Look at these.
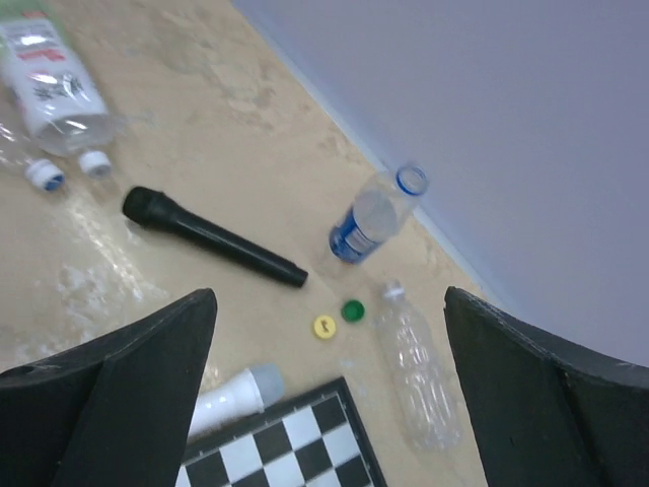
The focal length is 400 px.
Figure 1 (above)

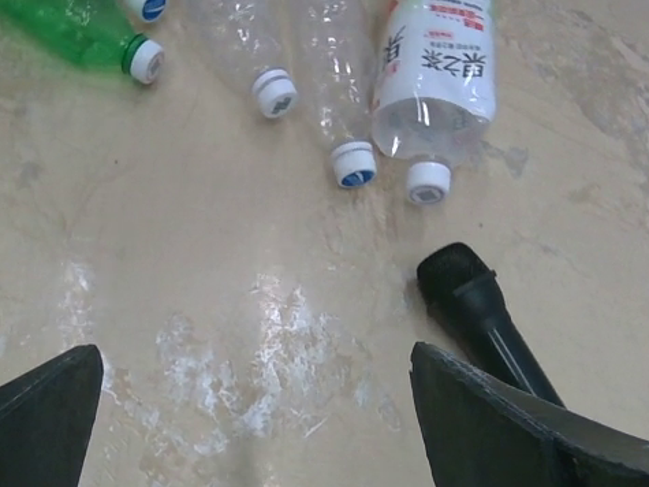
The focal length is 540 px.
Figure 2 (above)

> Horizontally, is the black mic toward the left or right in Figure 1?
Left
